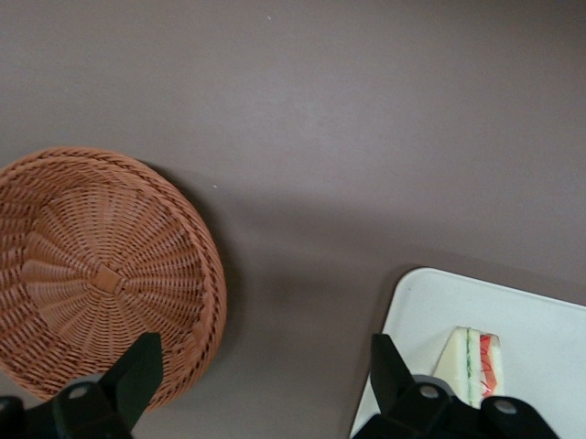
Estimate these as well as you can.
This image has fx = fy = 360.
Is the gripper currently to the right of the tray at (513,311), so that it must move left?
No.

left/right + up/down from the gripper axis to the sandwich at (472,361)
Right: 203 mm, down: 129 mm.

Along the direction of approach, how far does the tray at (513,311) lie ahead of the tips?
213 mm.

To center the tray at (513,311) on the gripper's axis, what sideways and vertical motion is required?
Right: 253 mm, down: 80 mm.

